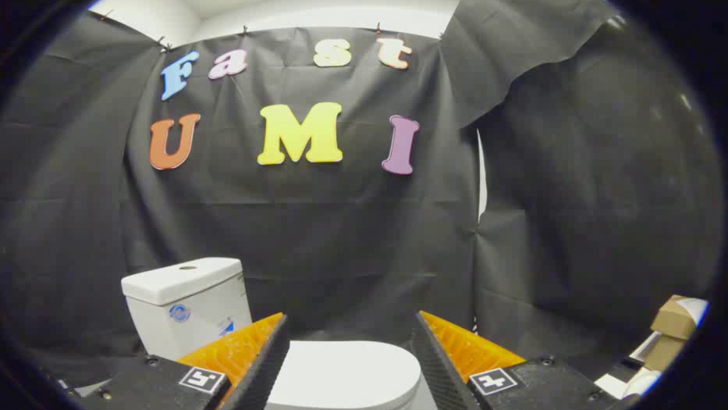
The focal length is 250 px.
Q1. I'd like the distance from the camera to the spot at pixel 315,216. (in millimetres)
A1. roughly 1077 millimetres

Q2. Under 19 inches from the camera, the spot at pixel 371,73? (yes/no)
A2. no

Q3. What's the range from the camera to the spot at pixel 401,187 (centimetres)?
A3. roughly 112.6 centimetres

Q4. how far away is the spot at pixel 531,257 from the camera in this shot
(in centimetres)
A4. roughly 66.1 centimetres

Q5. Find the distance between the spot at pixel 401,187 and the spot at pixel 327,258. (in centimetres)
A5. roughly 49.4 centimetres

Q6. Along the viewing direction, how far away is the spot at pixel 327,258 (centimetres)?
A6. roughly 108.9 centimetres

